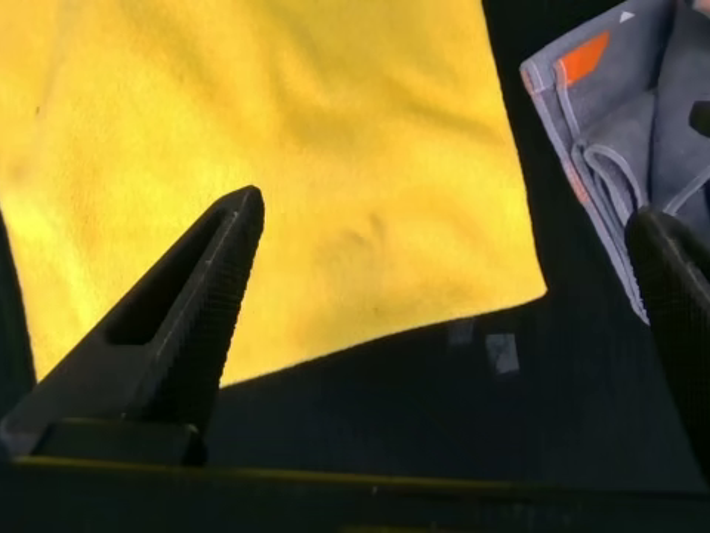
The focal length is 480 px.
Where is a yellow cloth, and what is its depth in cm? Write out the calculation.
Location: (163, 102)
Edges: (2, 212), (500, 99)
Size in the image = sqrt((500 - 2)**2 + (212 - 99)**2) = 511 px
True size ~ 26.8 cm
Depth = focal length * true size / size in the image = 480 * 26.8 / 511 = 25.2 cm
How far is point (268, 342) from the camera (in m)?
0.255
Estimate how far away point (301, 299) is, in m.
0.259
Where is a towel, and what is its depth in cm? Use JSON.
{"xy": [660, 57], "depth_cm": 30.4}
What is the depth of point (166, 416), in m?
0.077
